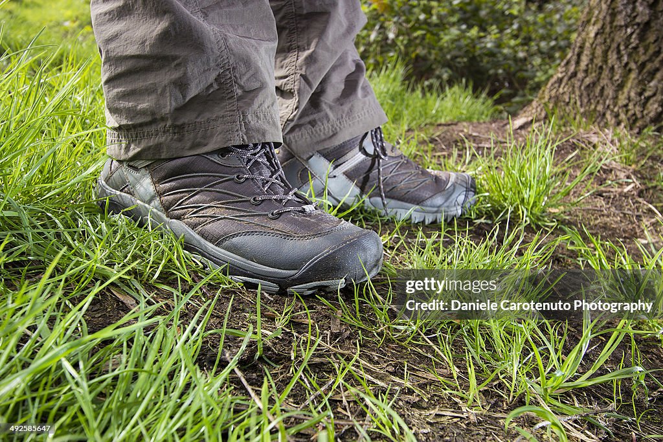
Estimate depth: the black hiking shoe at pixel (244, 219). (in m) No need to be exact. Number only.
0.67
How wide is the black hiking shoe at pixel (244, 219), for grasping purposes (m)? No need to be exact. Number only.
0.12
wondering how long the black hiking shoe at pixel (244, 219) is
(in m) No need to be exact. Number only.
0.27
